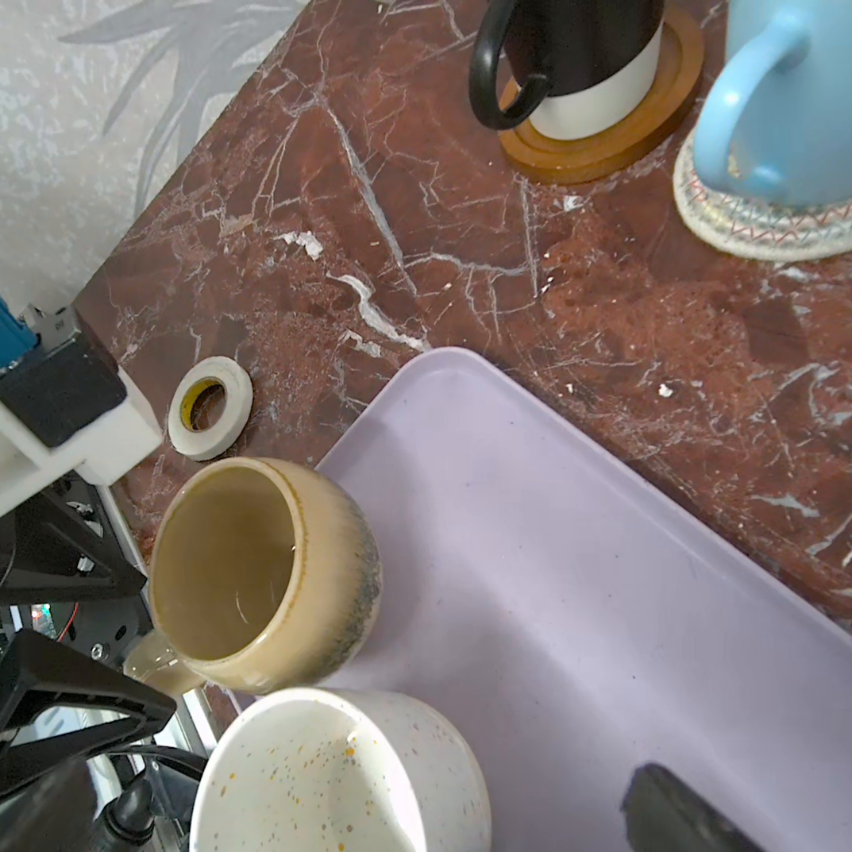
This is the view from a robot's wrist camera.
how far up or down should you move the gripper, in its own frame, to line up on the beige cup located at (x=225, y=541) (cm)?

6.2 centimetres down

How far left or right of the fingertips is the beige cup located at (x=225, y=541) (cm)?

6.1 centimetres left

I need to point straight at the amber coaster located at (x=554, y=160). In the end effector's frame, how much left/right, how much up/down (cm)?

12.1 centimetres right, 10.2 centimetres up

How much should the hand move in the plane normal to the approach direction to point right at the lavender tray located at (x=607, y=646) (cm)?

11.2 centimetres right, 7.7 centimetres down

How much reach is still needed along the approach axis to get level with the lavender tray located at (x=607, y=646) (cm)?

11.3 centimetres

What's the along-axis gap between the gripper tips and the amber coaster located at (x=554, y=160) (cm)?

28.8 centimetres

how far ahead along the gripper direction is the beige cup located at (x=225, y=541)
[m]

0.171 metres

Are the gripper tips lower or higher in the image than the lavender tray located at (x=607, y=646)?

lower

